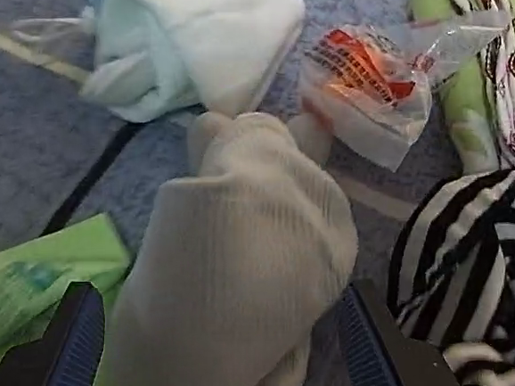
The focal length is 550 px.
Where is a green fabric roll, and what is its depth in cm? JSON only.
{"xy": [496, 73], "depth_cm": 15.8}
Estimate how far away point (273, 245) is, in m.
0.13
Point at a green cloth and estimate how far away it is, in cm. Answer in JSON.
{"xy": [6, 287], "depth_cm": 14.9}
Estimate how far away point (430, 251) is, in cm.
13.9
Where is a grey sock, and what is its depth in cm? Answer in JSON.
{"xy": [238, 242], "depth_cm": 12.7}
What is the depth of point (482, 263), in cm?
13.3
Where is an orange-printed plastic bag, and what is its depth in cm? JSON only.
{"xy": [363, 82], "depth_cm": 16.1}
